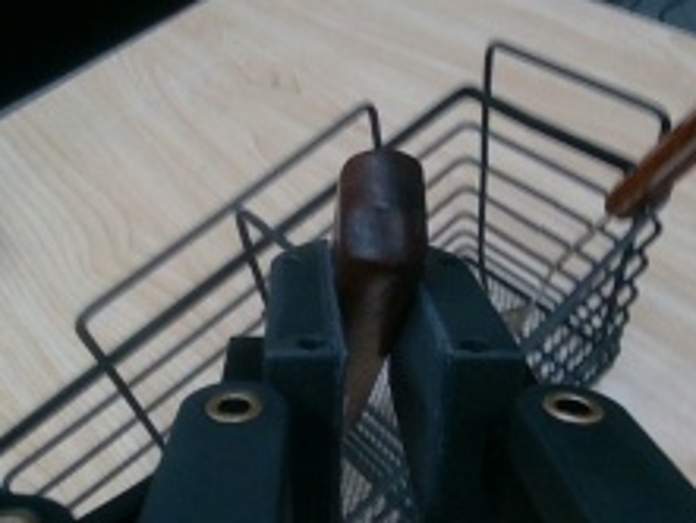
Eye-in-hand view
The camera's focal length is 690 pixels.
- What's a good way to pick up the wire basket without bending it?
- Lift it gently by its sturdy outer frame rather than pulling on the thin wires.
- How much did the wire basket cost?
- Can't tell from the photo.
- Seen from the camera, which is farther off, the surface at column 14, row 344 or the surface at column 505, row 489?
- The surface at column 14, row 344
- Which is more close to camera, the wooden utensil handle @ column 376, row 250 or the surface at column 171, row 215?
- The wooden utensil handle @ column 376, row 250
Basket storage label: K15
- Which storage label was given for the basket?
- K15
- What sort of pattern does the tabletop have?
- It has a pale, streaky wood-grain pattern.
